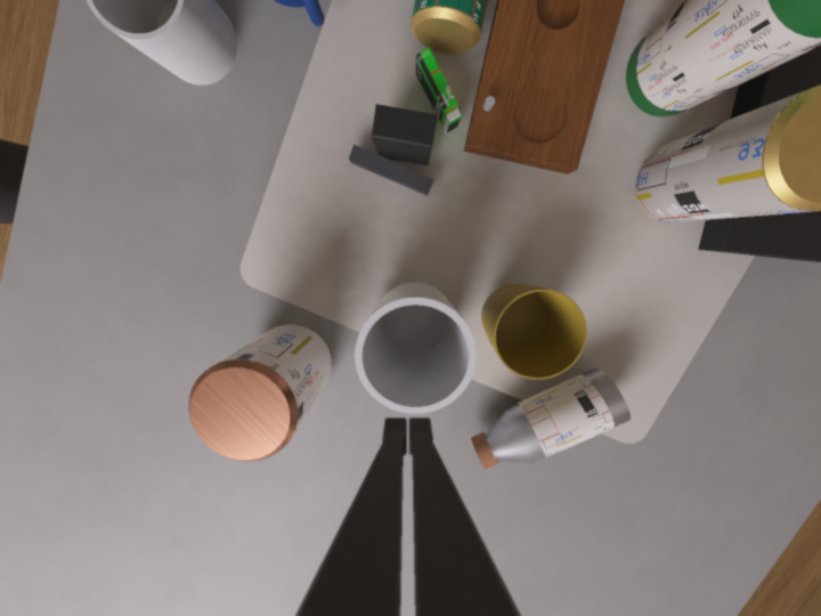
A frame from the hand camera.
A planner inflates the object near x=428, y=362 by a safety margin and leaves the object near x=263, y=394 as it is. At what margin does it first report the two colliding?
about 5 cm
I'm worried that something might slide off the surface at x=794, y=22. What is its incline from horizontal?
about 90 degrees
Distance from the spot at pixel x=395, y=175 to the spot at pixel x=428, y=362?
about 16 cm
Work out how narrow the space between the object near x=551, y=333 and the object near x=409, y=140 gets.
about 12 cm
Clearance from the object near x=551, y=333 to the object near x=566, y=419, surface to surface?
about 4 cm
